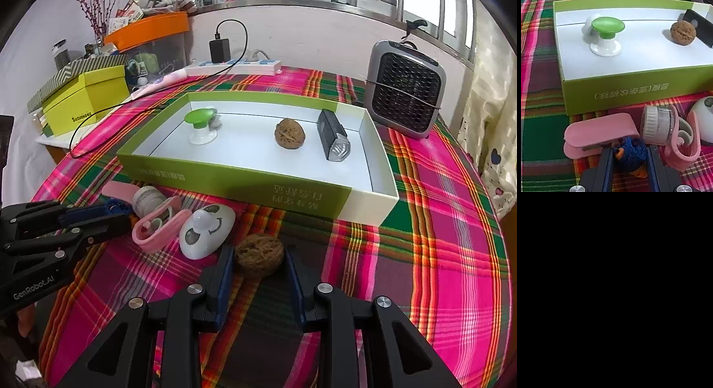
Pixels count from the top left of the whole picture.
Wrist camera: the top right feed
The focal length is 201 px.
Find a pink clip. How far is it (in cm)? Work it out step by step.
Pixel: (600, 135)
Edges: (564, 143), (636, 127)
Size in pixels = sqrt((636 - 564)^2 + (143 - 127)^2) = 74 px
Physical size: about 4.5 cm
Distance from the camera = focal length * physical size / size in pixels = 201 * 4.5 / 74 = 12.2 cm
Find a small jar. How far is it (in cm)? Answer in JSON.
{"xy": [657, 123], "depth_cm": 12.7}
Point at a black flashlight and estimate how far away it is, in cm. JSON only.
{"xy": [704, 32], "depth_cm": 24.5}
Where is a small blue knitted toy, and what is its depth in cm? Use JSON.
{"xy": [631, 156], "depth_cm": 10.7}
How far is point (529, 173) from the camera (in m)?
0.114
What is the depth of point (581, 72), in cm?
17.8
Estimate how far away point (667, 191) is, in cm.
7.6
